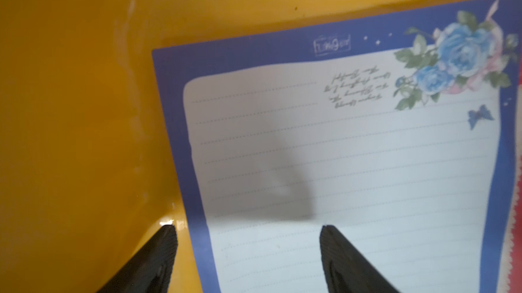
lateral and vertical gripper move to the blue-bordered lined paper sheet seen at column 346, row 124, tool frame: 4.9 cm right and 4.5 cm up
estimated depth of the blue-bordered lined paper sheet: 9.4 cm
